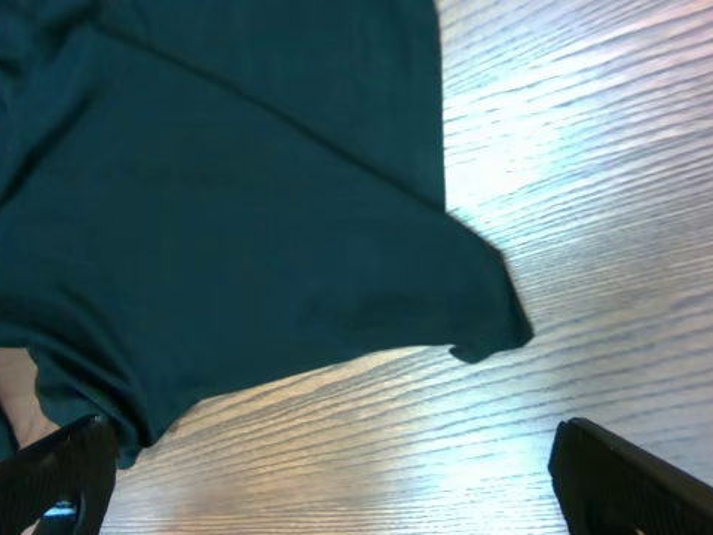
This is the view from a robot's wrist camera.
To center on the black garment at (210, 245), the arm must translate left.
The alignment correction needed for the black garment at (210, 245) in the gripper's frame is 108 mm left and 86 mm down.
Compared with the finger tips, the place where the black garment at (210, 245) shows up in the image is higher.
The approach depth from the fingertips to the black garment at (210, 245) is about 312 mm.
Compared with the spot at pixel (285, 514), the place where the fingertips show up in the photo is higher.
